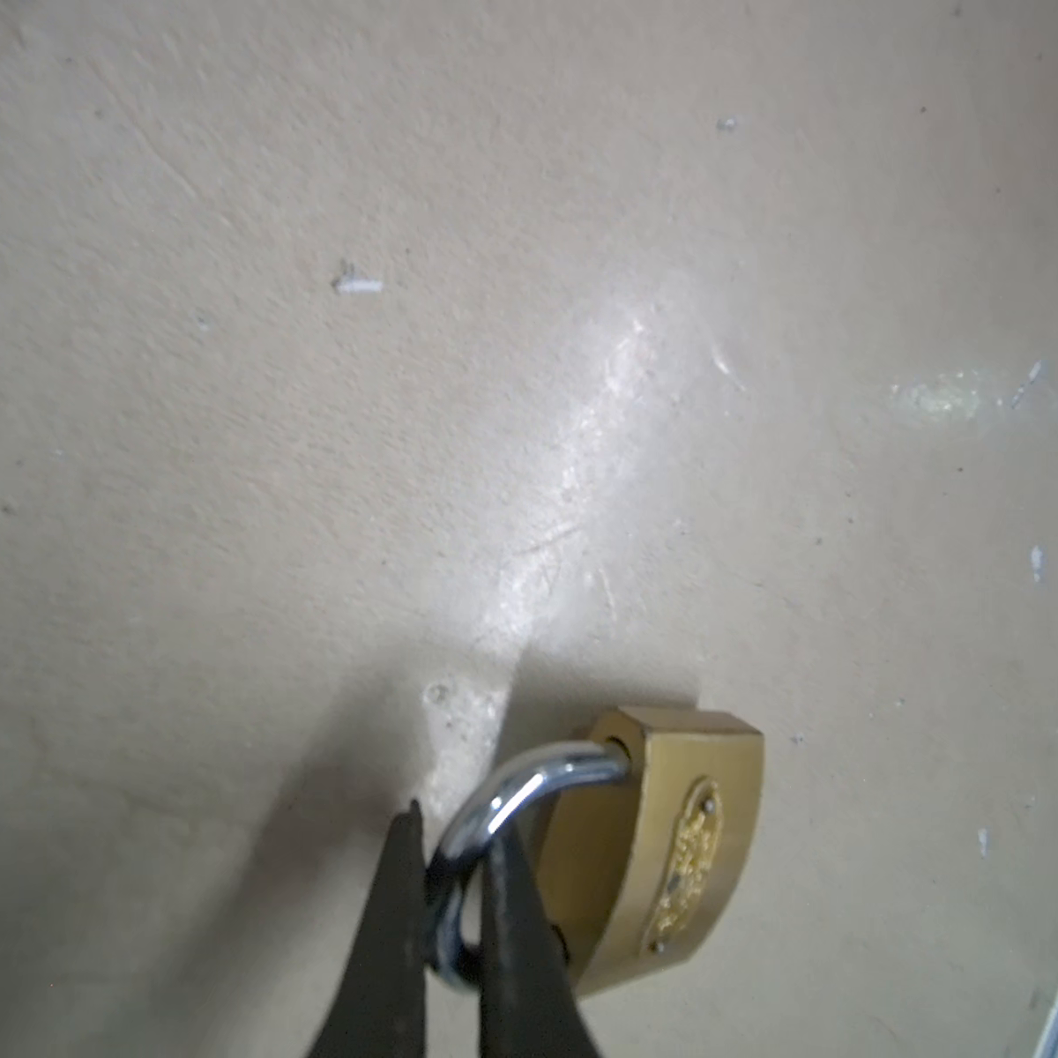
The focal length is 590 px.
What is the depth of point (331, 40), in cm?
8.8
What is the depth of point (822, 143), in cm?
12.4
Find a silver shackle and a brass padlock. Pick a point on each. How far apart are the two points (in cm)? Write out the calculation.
Silver shackle: at (565, 765), depth ≈ 9.6 cm
Brass padlock: at (648, 843), depth ≈ 9.7 cm
Gap in the image plane ≈ 1.8 cm
Depth gap = 9.7 − 9.6 = 0.1 cm
Straight-line distance = √(gap in the image plane² + depth gap²) = √(1.8² + 0.1²) = 1.8 cm
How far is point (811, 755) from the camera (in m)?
0.146
